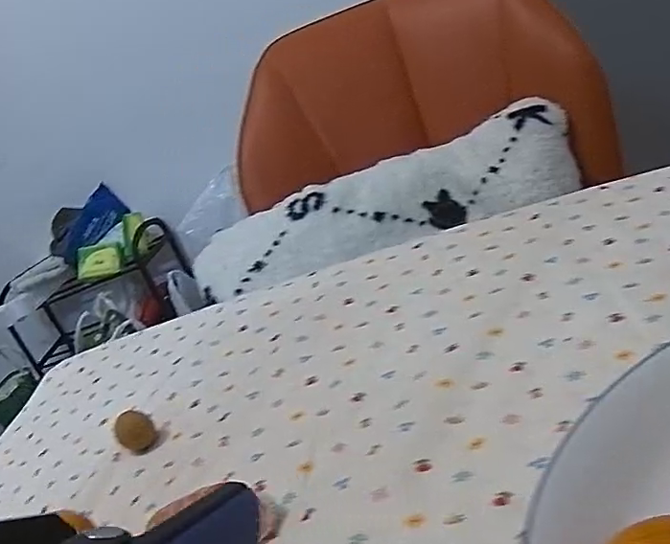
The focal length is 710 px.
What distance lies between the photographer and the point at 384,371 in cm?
39.1

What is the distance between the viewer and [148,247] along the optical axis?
205.0 centimetres

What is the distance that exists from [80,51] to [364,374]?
1.899 metres

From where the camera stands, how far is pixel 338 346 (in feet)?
1.439

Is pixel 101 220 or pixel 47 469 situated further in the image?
pixel 101 220

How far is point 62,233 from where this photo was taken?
7.029ft

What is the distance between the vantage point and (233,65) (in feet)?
6.260

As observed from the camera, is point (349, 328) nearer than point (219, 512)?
No

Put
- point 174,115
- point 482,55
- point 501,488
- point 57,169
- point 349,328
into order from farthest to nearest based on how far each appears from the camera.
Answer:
point 57,169 > point 174,115 > point 482,55 > point 349,328 > point 501,488

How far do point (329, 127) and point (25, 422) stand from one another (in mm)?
553

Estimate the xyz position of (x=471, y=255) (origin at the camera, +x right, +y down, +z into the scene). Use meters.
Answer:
(0.091, -0.012, 0.474)

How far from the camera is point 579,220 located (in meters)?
0.454

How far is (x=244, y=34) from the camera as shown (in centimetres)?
186.2

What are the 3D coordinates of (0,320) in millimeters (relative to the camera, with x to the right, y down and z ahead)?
(-1096, 136, 2141)

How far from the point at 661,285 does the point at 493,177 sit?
0.479 metres

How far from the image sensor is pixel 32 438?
1.714 feet

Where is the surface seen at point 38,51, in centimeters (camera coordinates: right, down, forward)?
(-92.8, -67.1, 198.9)

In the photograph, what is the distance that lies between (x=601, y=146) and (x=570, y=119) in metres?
0.049

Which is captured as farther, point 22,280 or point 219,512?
point 22,280

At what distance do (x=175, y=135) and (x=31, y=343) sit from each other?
87.9 cm

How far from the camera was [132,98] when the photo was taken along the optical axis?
200.7 centimetres

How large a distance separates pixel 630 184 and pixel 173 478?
35.7 centimetres

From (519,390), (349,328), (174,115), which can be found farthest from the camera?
(174,115)
